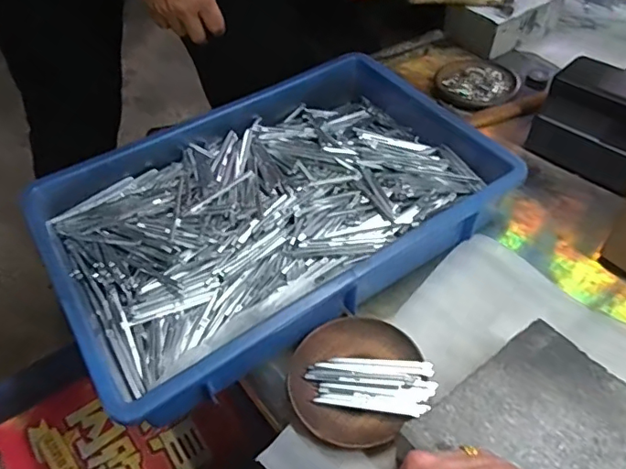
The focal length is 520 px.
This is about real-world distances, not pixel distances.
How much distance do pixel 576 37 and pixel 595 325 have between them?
1.765 ft

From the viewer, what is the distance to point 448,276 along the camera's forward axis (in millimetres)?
512

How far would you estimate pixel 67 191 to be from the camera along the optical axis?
53.2cm

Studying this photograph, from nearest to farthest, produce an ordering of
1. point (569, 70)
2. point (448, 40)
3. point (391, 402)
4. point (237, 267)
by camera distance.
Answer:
1. point (391, 402)
2. point (237, 267)
3. point (569, 70)
4. point (448, 40)

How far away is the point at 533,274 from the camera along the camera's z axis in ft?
1.69

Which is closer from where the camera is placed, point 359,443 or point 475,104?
point 359,443

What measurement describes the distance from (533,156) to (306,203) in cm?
29.5

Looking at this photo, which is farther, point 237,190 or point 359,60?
point 359,60

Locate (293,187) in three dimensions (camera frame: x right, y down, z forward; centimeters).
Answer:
(-2.1, -5.0, 55.2)

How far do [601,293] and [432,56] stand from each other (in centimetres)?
44.5

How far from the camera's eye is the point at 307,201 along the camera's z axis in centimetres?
54.5

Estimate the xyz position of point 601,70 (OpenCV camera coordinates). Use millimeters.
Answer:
(352, -200, 634)

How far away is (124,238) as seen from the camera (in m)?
0.53

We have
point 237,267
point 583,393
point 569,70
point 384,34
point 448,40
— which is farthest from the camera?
point 384,34

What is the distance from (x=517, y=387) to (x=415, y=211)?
20.6 centimetres

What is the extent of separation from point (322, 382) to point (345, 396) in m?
0.02

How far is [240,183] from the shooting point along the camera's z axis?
555mm

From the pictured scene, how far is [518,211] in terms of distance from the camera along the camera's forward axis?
57.6cm

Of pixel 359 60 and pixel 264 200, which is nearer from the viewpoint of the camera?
pixel 264 200

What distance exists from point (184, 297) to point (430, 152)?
31.0cm

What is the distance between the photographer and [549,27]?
2.649 ft

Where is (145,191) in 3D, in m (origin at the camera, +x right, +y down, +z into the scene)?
(-0.178, -0.045, 0.551)

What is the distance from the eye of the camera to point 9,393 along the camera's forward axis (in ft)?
2.33
